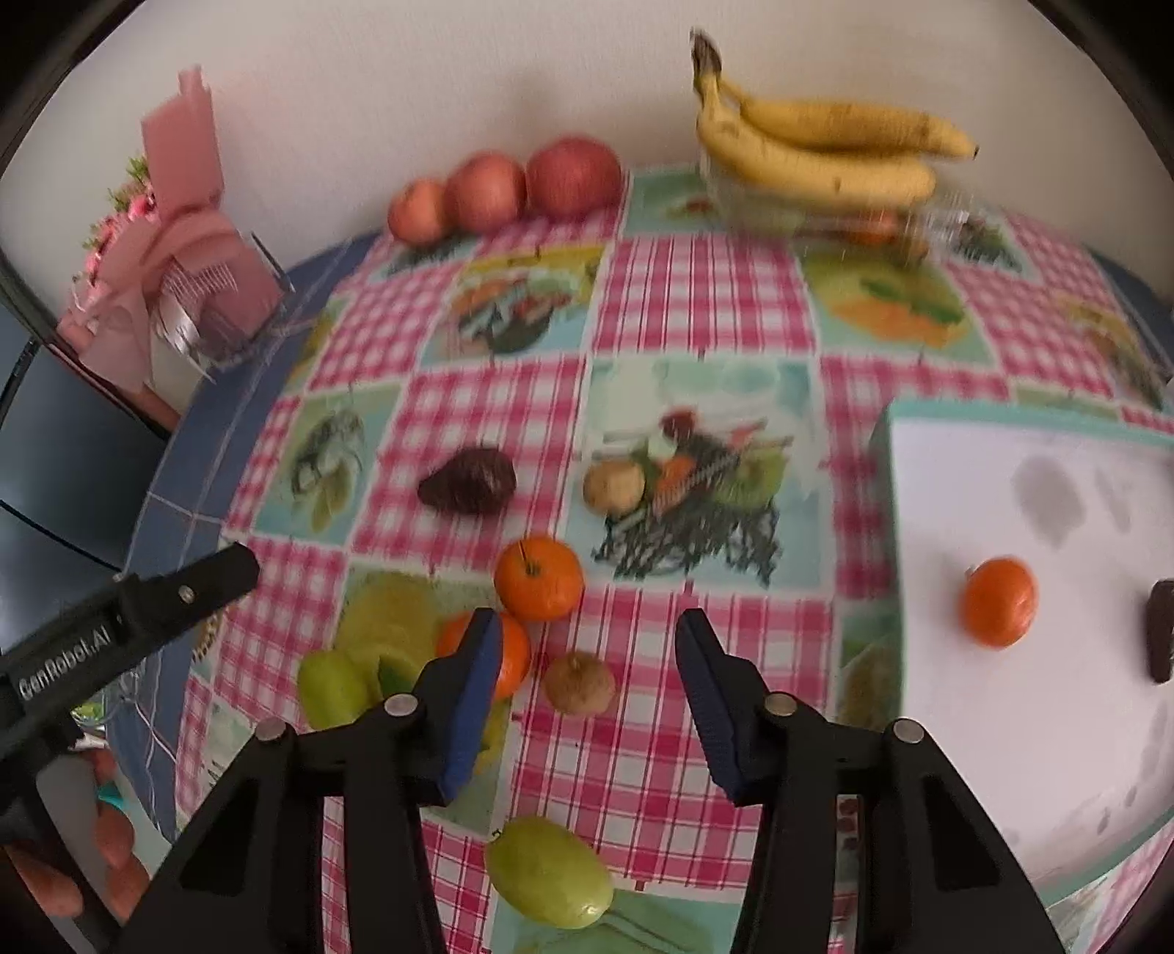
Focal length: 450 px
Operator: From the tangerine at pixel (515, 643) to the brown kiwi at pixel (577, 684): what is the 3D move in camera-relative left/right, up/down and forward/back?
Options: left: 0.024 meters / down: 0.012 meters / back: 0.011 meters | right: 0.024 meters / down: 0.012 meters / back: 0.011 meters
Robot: right: 0.024 meters / down: 0.012 meters / back: 0.011 meters
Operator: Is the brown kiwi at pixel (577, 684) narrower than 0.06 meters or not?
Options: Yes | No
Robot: Yes
